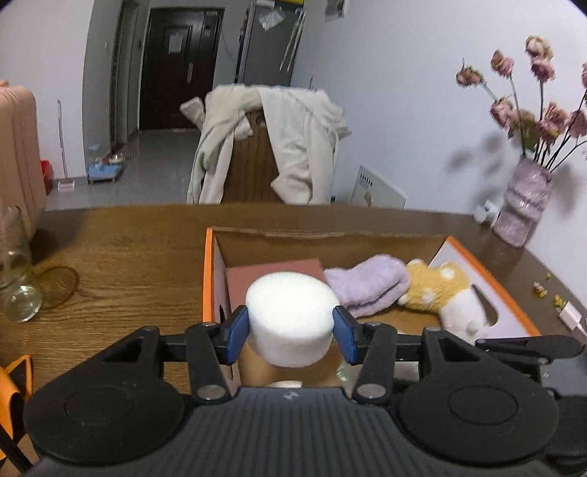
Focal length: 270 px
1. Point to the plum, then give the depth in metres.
No plum visible
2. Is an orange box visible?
Yes
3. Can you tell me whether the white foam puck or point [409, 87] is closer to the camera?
white foam puck
